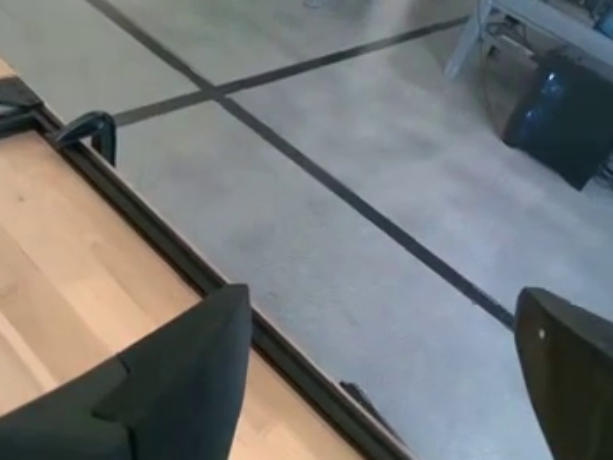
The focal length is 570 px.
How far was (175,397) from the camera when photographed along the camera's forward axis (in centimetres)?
7.0

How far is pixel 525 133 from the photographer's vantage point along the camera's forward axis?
3.057 metres

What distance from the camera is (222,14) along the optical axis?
3205mm

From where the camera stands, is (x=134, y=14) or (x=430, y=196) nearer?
(x=430, y=196)

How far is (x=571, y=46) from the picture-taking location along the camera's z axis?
117.53 inches

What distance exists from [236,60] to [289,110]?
0.443m

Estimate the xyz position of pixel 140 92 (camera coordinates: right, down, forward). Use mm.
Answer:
(-700, -581, 2455)

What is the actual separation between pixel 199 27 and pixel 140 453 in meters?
3.199

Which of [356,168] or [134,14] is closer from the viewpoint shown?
[356,168]

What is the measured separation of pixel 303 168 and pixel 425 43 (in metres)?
1.862

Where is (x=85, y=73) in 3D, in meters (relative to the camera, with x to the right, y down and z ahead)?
(-0.927, -0.660, 2.448)

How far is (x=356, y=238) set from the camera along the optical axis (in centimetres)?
213.5

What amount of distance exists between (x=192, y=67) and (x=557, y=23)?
1.861 meters

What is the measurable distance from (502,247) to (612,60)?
125.2cm

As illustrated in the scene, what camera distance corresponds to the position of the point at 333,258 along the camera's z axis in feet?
6.655

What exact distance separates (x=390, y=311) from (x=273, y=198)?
0.622 m

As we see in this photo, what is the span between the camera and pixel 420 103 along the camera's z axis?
121.74 inches

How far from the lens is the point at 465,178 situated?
2.656 m

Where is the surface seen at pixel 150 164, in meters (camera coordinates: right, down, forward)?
(-0.568, -0.239, 2.130)

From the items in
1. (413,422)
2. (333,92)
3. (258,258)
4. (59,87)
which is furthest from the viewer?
(333,92)

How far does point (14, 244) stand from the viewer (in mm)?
554

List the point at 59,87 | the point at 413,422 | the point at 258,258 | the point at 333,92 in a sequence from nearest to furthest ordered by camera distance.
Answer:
the point at 413,422 < the point at 258,258 < the point at 59,87 < the point at 333,92
